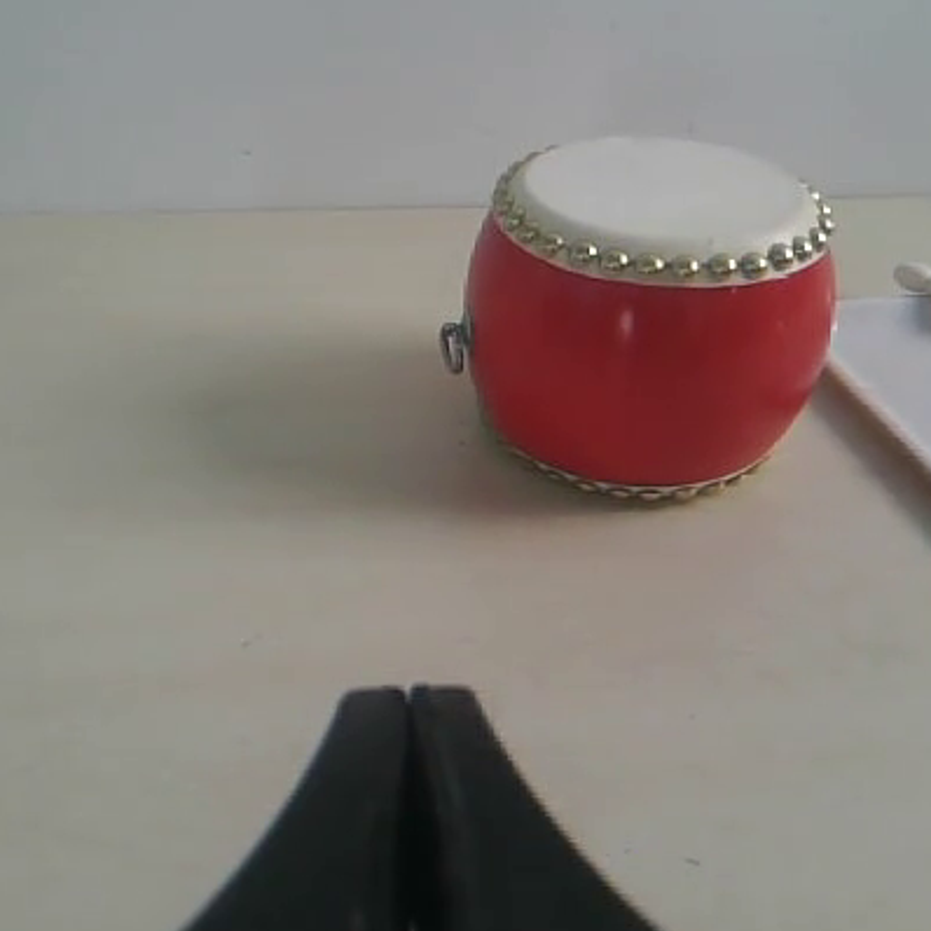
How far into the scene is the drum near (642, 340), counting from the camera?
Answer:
Close to 38.7 cm.
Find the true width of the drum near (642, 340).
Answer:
Around 13.4 cm across.
